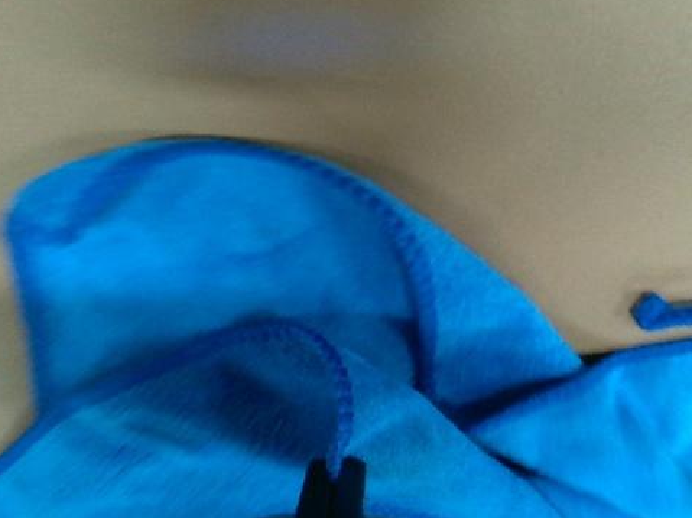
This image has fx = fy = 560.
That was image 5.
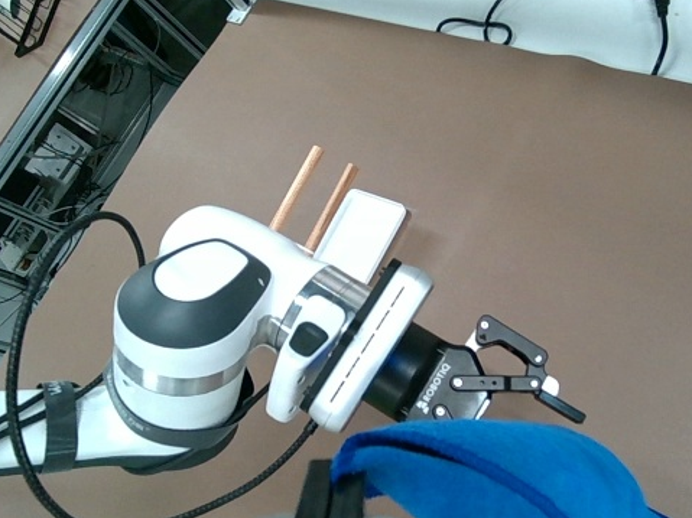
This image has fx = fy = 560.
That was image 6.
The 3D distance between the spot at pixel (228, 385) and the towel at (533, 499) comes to 255 millimeters.
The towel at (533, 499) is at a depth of 171 millimeters.
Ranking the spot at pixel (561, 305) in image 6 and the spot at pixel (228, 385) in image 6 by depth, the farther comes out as the spot at pixel (561, 305) in image 6.
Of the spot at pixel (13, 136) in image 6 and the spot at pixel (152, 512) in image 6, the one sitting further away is the spot at pixel (13, 136) in image 6.
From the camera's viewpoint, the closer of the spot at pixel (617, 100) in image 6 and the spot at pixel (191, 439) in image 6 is the spot at pixel (191, 439) in image 6.
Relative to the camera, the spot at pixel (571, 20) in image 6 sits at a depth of 761 millimeters.
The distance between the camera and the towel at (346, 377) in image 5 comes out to 157 millimeters.
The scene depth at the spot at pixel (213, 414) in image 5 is 177 millimeters.
